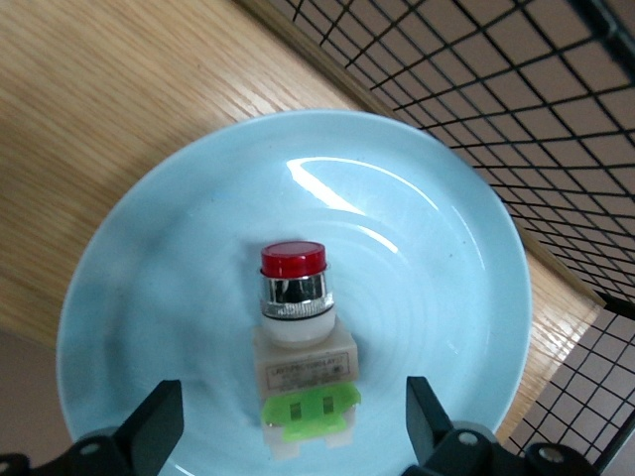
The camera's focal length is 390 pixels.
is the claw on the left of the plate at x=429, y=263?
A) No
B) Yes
B
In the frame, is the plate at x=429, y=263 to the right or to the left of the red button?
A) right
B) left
A
